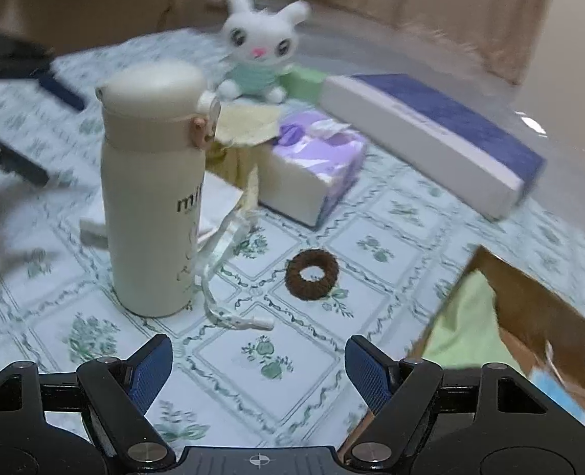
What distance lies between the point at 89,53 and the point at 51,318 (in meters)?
0.67

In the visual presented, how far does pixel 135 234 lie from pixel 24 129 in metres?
0.38

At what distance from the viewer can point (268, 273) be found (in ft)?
1.09

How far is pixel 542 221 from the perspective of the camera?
0.51m

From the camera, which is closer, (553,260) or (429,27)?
(553,260)

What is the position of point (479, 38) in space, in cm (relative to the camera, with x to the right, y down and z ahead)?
(99.3, -103.5, 163.2)

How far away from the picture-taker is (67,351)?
9.08 inches

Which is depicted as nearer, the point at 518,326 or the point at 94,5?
the point at 518,326

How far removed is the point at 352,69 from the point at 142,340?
2.671ft

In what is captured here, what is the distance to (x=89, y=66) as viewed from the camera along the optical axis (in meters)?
0.62

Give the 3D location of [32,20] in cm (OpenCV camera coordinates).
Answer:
(-102.3, -90.4, 110.2)

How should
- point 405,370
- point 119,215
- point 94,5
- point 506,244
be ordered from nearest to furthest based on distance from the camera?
point 405,370 → point 119,215 → point 506,244 → point 94,5

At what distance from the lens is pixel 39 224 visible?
31.1 cm

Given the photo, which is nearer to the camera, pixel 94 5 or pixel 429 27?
pixel 94 5

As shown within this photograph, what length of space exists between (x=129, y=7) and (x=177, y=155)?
1.66 m

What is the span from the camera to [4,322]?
230mm

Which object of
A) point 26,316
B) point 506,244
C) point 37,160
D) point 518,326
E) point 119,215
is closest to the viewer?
point 119,215

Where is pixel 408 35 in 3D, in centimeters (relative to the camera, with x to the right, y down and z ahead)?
(62.3, -104.7, 173.6)

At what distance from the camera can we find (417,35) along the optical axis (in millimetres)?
1787

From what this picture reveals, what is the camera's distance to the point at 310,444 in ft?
0.73

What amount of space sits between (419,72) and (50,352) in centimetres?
112.9

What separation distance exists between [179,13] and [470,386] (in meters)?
1.95

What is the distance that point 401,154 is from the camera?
541 millimetres
